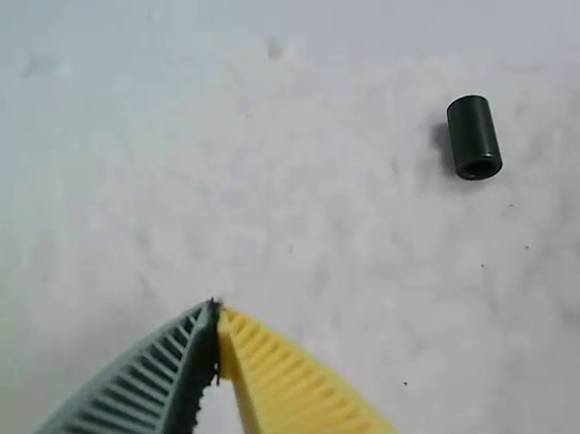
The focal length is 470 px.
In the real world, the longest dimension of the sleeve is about 3.8 centimeters.
